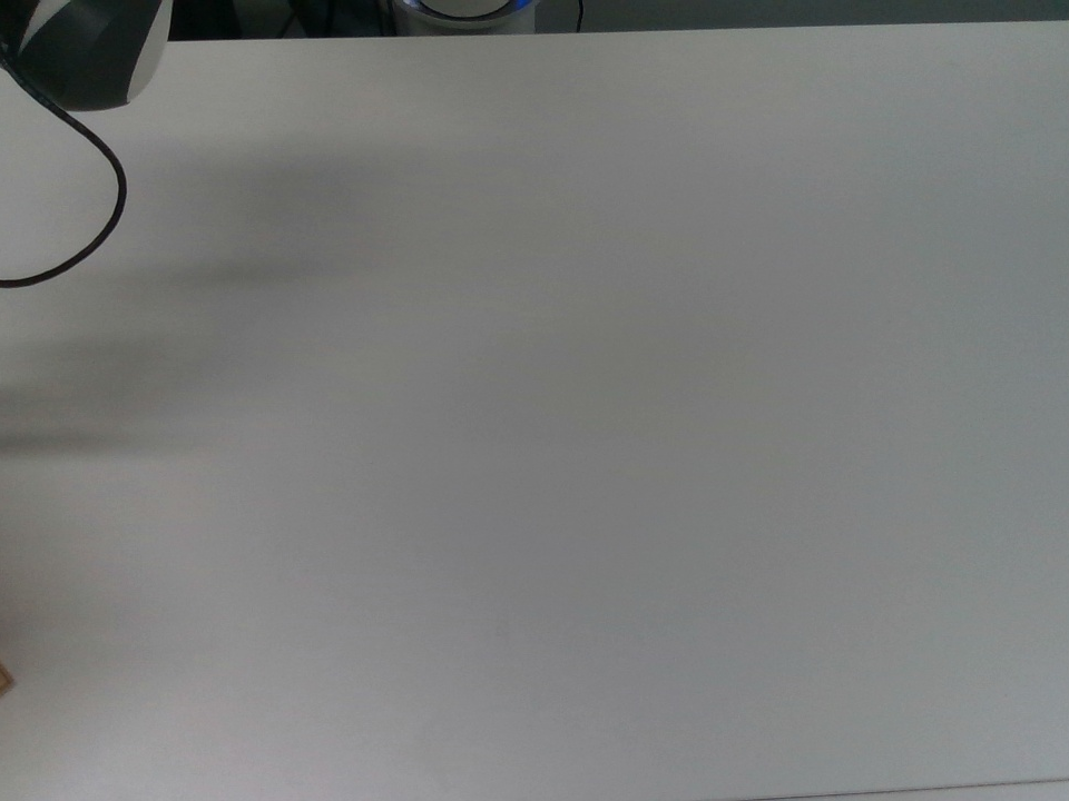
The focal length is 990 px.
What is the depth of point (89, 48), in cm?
57.8
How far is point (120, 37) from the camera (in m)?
0.584
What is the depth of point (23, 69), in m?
0.592
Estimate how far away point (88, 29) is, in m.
0.575
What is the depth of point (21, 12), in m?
0.566
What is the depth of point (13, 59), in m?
0.588
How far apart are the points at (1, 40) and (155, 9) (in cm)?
8.8
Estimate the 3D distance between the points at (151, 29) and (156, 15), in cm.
1.0
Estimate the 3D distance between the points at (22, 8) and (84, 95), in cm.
5.6
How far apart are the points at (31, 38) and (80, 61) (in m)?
0.028
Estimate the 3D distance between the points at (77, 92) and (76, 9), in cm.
5.0
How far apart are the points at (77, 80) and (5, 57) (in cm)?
4.6
